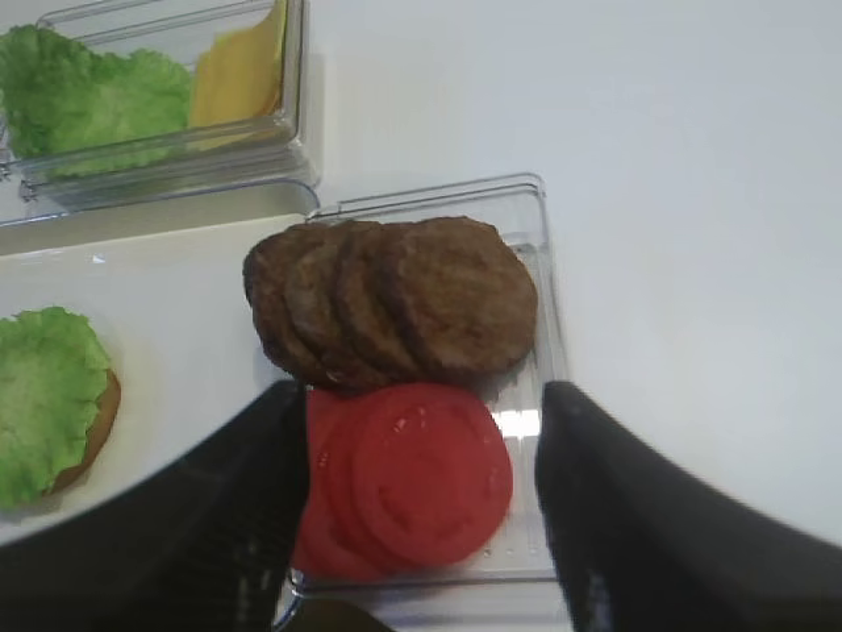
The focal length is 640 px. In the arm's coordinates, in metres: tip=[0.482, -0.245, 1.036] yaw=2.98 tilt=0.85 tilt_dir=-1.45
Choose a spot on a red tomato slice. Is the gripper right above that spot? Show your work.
Red tomato slice: pixel (430, 466)
Going straight down, the gripper lands at: (553, 524)
Gap right in the picture ~ -0.048 m
Gap up in the picture ~ 0.023 m
Picture right, in the arm's axes = (cos(yaw), sin(yaw)) = (cos(2.98), sin(2.98)) = (-0.987, 0.161)
Picture up, in the arm's axes = (-sin(yaw), cos(yaw)) = (-0.161, -0.987)
Move = gap right * picture right + gap up * picture up = -0.048 * (-0.987, 0.161) + 0.023 * (-0.161, -0.987) = (0.044, -0.030) m
New position = tip + move = (0.482, -0.245) + (0.044, -0.030) = (0.526, -0.275) m
Distance to move = sqrt(0.044**2 + (-0.030)**2) = 0.053 m
Lined up (within 0.02 m)? 0.053 >= 0.02, so no
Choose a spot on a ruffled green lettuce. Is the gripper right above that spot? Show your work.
Ruffled green lettuce: pixel (54, 358)
Going straight down, the gripper lands at: (553, 524)
Gap right in the picture ~ -0.278 m
Gap up in the picture ~ 0.096 m
Picture right, in the arm's axes = (cos(yaw), sin(yaw)) = (cos(2.98), sin(2.98)) = (-0.987, 0.161)
Picture up, in the arm's axes = (-sin(yaw), cos(yaw)) = (-0.161, -0.987)
Move = gap right * picture right + gap up * picture up = -0.278 * (-0.987, 0.161) + 0.096 * (-0.161, -0.987) = (0.259, -0.140) m
New position = tip + move = (0.482, -0.245) + (0.259, -0.140) = (0.741, -0.385) m
Distance to move = sqrt(0.259**2 + (-0.140)**2) = 0.294 m
Lined up (within 0.02 m)? 0.294 >= 0.02, so no
